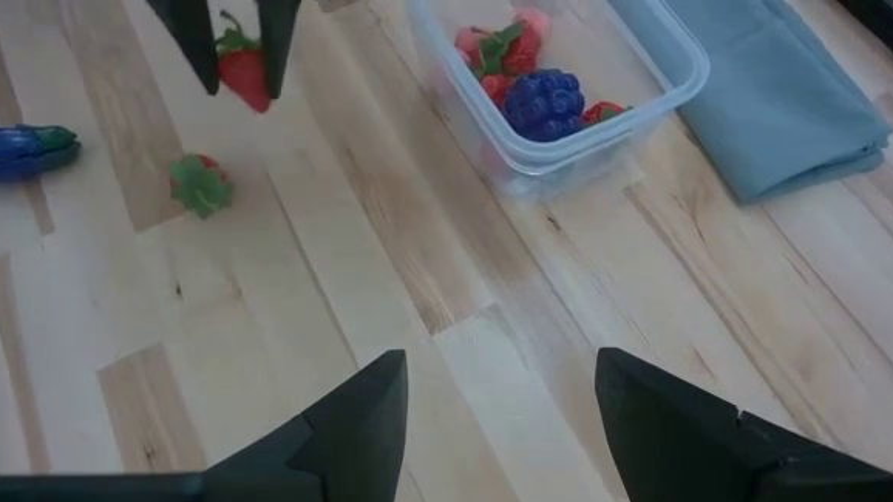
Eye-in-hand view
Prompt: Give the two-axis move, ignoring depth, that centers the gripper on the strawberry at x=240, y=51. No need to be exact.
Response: Move 0.13m to the left and 0.08m up to align with the strawberry at x=240, y=51.

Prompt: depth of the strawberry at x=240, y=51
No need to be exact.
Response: The camera is 0.28m from the strawberry at x=240, y=51.

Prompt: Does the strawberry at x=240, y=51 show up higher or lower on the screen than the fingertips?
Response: The strawberry at x=240, y=51 is higher in the 2D image.

